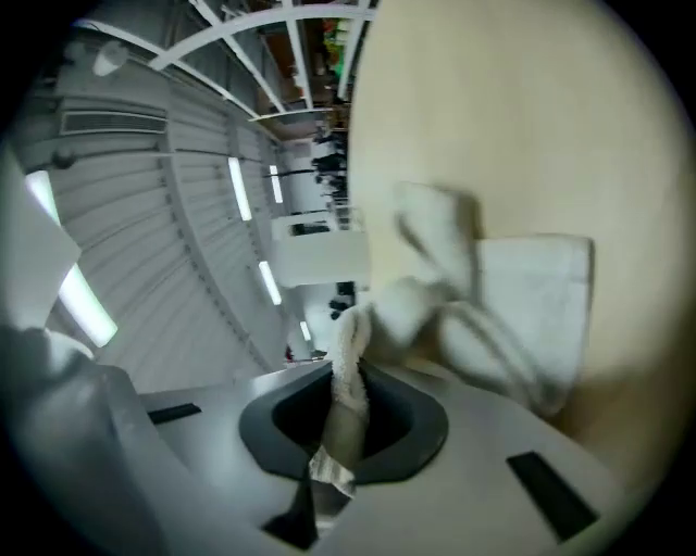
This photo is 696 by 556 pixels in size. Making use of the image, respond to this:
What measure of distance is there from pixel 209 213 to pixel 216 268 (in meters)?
0.925

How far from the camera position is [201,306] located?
6.157 ft

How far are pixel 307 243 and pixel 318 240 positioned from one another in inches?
1.14

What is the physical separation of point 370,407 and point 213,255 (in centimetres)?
311.5

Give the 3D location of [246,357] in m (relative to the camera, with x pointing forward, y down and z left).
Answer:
(2.712, 1.526, 2.013)

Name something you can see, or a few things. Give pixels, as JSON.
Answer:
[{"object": "cloth", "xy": [523, 304]}]

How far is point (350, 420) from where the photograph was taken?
0.070 m

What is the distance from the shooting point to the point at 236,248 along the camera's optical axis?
9.447 ft

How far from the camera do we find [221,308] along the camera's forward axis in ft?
7.524

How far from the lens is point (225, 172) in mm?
2404

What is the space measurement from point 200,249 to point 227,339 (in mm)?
1537

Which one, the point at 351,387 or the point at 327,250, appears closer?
the point at 351,387

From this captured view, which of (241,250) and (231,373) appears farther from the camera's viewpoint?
(241,250)

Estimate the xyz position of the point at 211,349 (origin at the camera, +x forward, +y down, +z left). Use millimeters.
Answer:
(1901, 1034, 2048)

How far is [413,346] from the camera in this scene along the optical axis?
0.100 meters

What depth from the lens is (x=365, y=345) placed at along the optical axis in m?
0.103

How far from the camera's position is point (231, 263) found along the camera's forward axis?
105.28 inches
